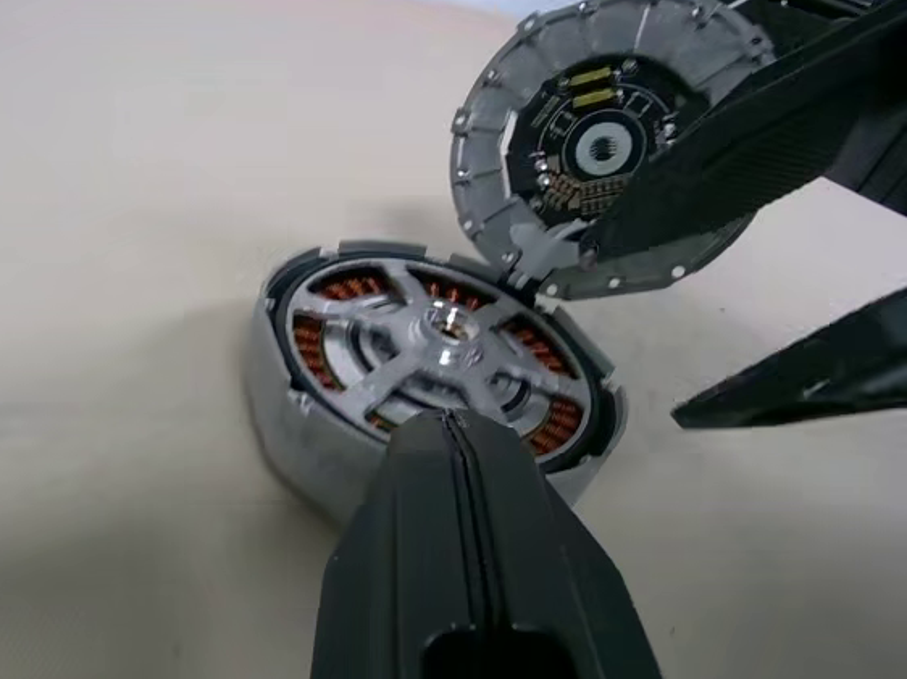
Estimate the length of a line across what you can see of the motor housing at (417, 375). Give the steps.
Actual size ≈ 9.4 cm
Opposite edges: (245, 391), (603, 358)
Size in the image = √((603 − 245)² + (391 − 358)²) = 360 px
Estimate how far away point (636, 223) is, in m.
0.134
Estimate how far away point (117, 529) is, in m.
0.124
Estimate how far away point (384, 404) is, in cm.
13.8
